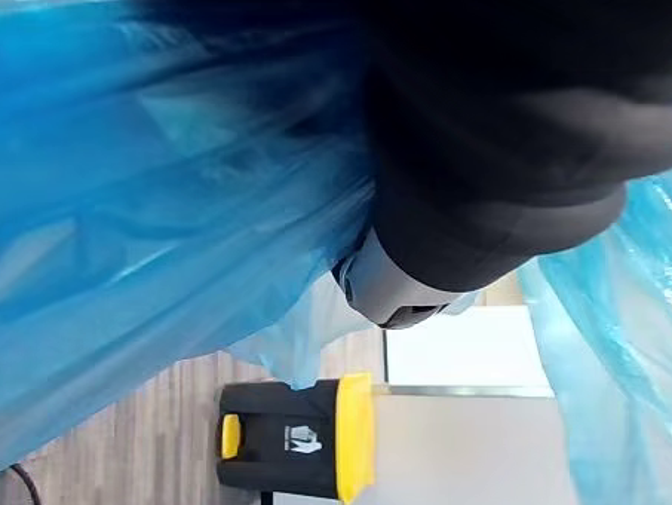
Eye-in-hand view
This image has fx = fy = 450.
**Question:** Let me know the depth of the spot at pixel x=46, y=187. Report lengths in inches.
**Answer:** 3 inches.

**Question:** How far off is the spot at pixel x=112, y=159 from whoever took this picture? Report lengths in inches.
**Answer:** 3 inches.

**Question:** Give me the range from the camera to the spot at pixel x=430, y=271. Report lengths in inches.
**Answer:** 3 inches.

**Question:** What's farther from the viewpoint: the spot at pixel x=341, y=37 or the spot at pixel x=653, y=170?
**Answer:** The spot at pixel x=341, y=37.

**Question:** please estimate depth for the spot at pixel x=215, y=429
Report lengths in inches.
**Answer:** 51 inches.

